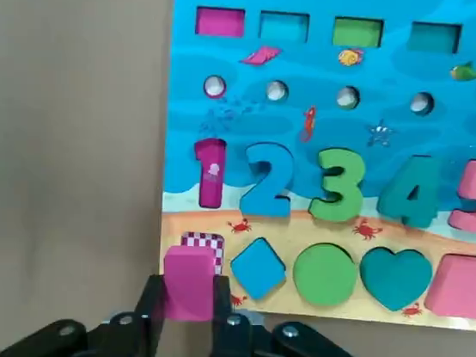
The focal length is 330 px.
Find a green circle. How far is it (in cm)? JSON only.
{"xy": [325, 271], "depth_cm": 18.6}
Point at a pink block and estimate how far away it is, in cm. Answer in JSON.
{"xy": [187, 264], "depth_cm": 14.8}
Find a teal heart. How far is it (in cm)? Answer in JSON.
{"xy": [396, 279], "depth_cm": 18.5}
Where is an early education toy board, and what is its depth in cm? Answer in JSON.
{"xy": [323, 159], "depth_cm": 17.7}
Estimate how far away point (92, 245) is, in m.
0.198
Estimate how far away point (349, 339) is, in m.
0.201
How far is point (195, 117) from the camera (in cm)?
18.0
